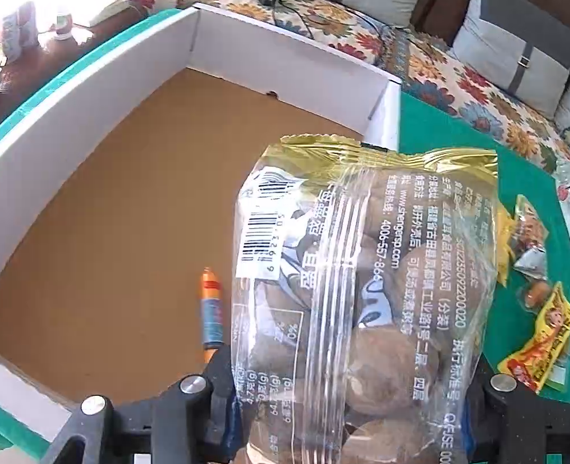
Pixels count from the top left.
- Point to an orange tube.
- <212, 313>
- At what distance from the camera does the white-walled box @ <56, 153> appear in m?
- 0.279 m
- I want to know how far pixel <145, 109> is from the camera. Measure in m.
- 0.409 m
